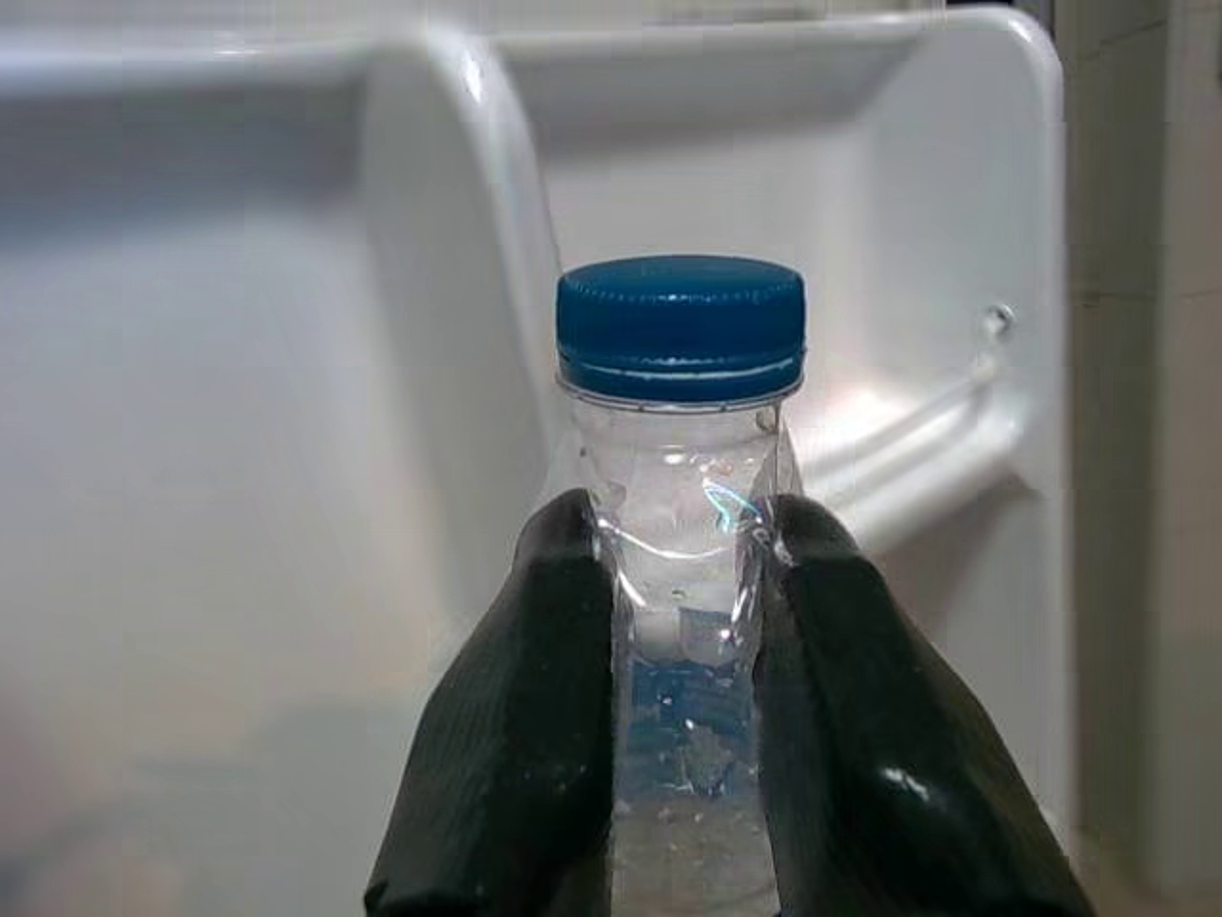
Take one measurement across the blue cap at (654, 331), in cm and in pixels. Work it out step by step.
True size ~ 2.8 cm
Opposite edges: (556, 331), (804, 331)
Size in pixels = 804 - 556 = 248 px
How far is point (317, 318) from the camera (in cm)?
16.2
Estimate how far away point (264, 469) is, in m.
0.163
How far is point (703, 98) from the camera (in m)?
0.210
